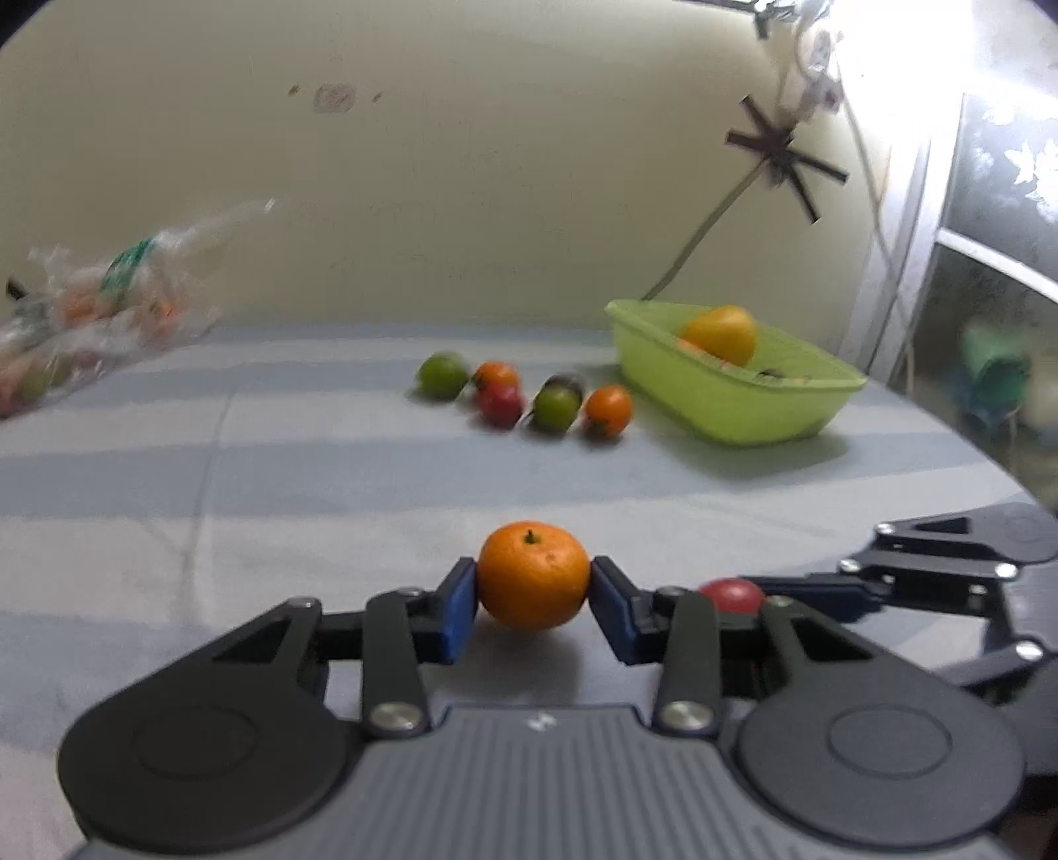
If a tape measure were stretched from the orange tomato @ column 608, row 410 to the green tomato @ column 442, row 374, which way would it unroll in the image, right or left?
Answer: Left.
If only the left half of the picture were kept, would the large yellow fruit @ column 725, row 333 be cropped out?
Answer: Yes.
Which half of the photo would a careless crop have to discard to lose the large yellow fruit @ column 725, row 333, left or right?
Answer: Right.
